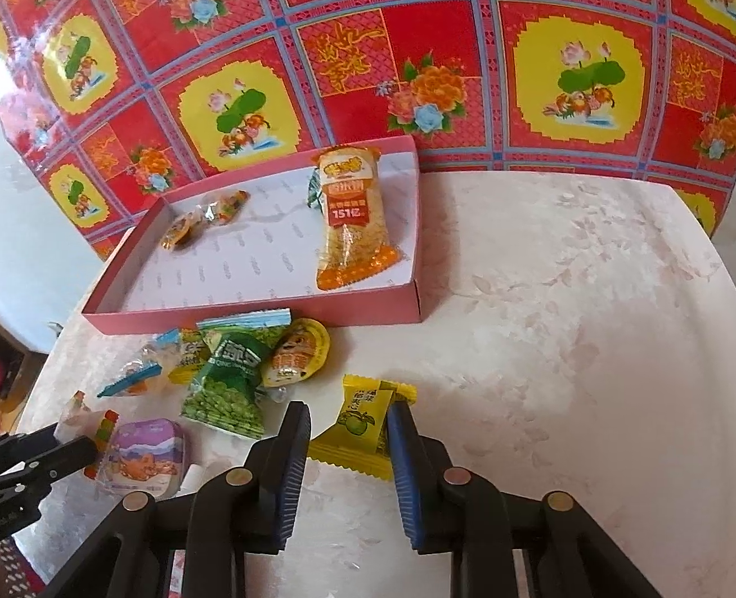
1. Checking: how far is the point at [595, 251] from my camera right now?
18.7 centimeters
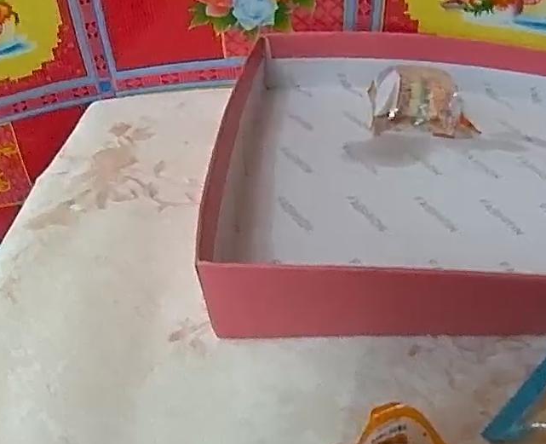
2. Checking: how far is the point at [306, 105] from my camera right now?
26.1 centimeters
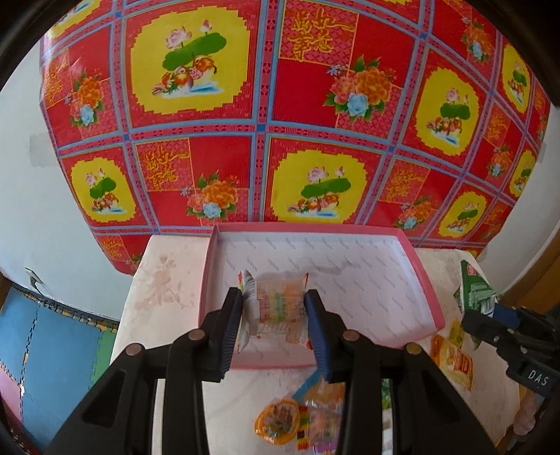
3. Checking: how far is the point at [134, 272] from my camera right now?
34.7 centimeters
